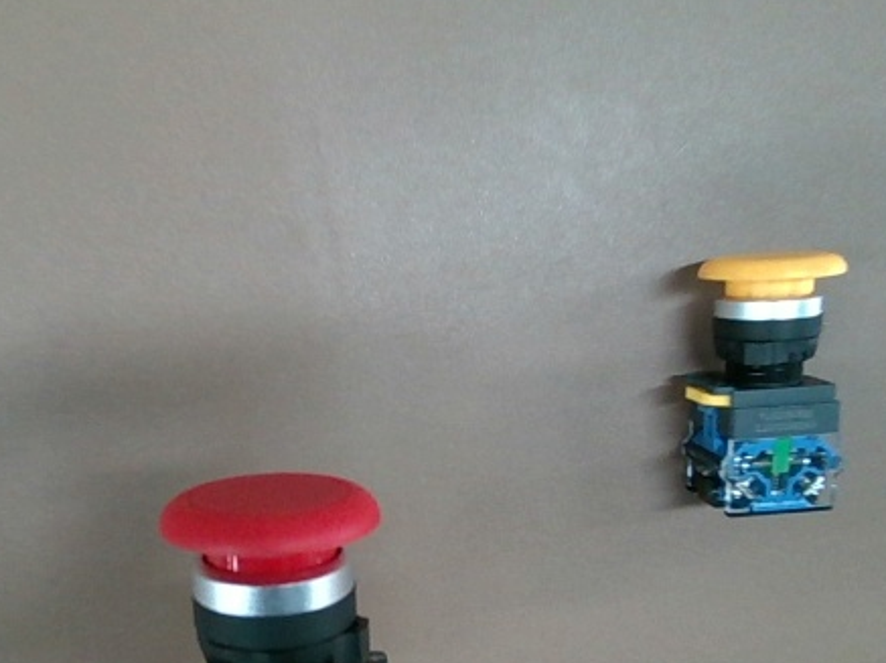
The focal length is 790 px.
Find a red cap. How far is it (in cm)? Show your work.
Position in the image: (270, 528)
Edges: (161, 528), (374, 528)
Apparent size = 374 - 161 = 213 px
Physical size ≈ 3.6 cm
Distance from the camera = focal length · physical size / apparent size = 790 · 3.6 / 213 = 13.4 cm
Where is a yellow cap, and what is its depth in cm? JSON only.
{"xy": [751, 274], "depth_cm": 22.3}
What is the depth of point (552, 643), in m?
0.27
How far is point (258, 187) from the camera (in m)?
0.24
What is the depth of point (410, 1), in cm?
23.1
